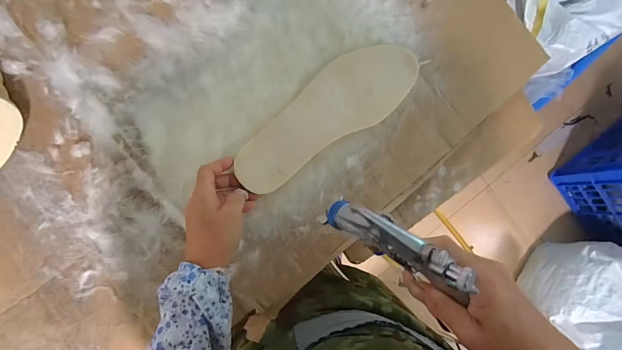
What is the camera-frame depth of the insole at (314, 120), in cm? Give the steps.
Opposite edges: (233, 172), (413, 53)
Actual span across the view ≈ 27.3 cm
Apparent span = √((413 − 233)² + (172 − 53)²) = 216 px
Focal length ≈ 330 px
Depth = focal length × actual span ÷ apparent span = 330 × 27.3 ÷ 216 = 41.7 cm
